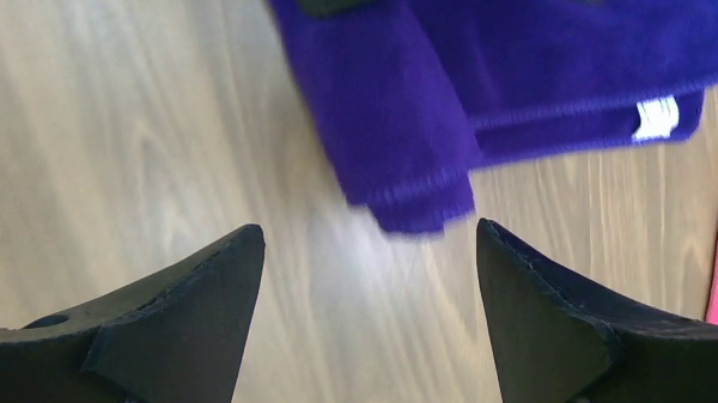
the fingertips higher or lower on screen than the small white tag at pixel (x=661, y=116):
Lower.
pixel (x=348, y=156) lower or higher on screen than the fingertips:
Higher.
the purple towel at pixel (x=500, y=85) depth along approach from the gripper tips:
10 cm.
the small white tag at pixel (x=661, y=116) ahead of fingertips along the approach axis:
11 cm.
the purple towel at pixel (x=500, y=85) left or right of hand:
Right.
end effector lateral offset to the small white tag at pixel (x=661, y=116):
16 cm to the right.
